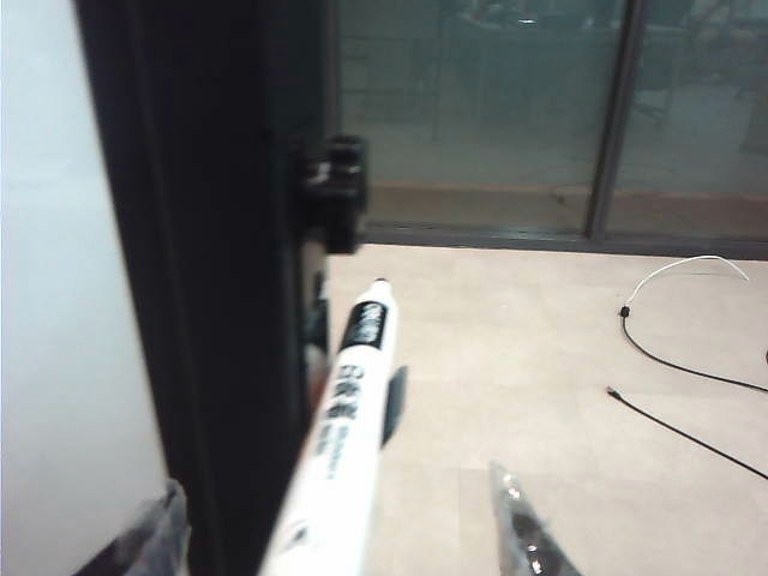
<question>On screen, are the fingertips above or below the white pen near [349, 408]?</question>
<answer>below</answer>
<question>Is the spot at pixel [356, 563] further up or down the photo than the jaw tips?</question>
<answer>down</answer>
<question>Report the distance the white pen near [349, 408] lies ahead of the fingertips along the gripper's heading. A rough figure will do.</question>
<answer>~1 in</answer>
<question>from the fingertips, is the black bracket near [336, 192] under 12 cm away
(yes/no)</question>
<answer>yes</answer>
